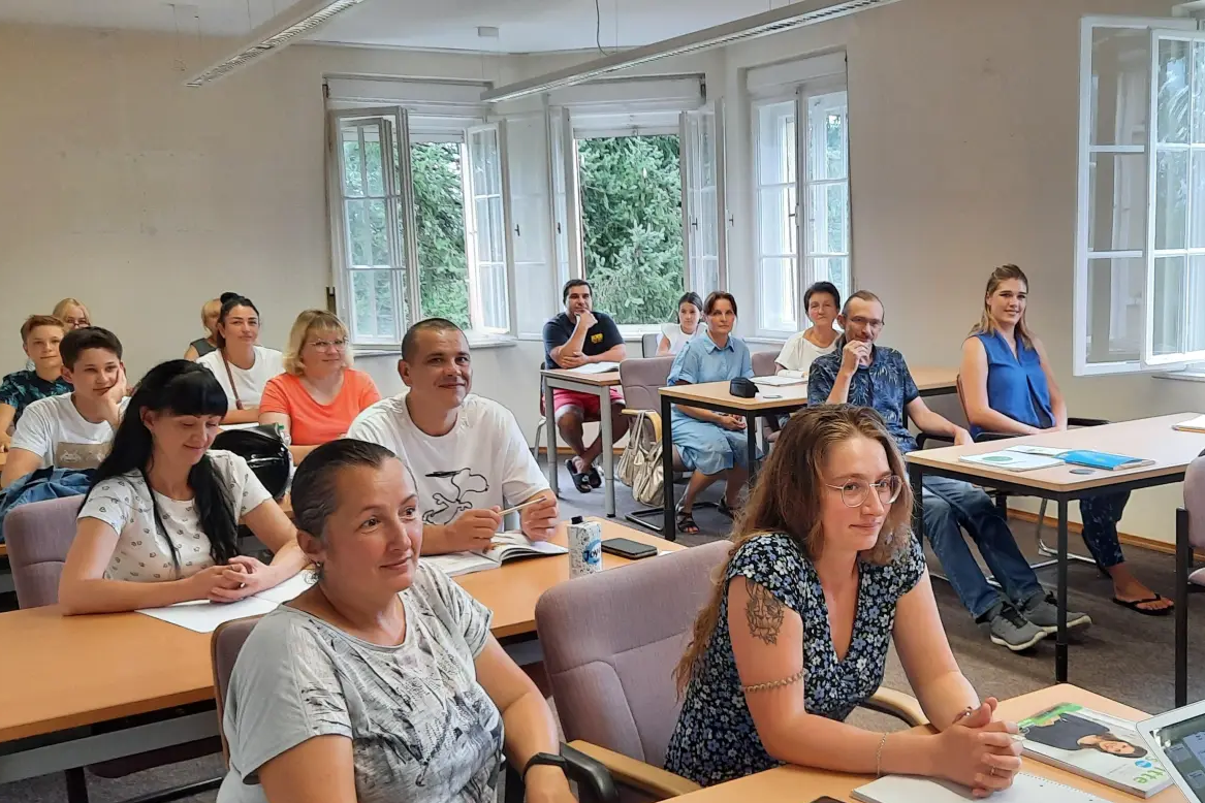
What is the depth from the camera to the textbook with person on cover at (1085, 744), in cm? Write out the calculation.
Edges: (1017, 725), (1172, 781)
True span across the line of sight ≈ 23.7 cm
Span in pixels = √((1172 − 1017)² + (781 − 725)²) = 165 px
Focal length ≈ 1240 px
Distance from the camera = focal length × true span ÷ span in pixels = 1240 × 23.7 ÷ 165 = 178.1 cm
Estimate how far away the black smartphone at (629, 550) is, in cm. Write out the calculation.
Edges: (602, 541), (655, 555)
True span across the line of sight ≈ 12.6 cm
Span in pixels = √((655 − 602)² + (555 − 541)²) = 55 px
Distance from the camera = focal length × true span ÷ span in pixels = 1240 × 12.6 ÷ 55 = 284.1 cm
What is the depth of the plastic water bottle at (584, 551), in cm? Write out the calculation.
Edges: (580, 516), (583, 575)
True span across the line of sight ≈ 12.4 cm
Span in pixels = √((583 − 580)² + (575 − 516)²) = 59 px
Distance from the camera = focal length × true span ÷ span in pixels = 1240 × 12.4 ÷ 59 = 260.6 cm
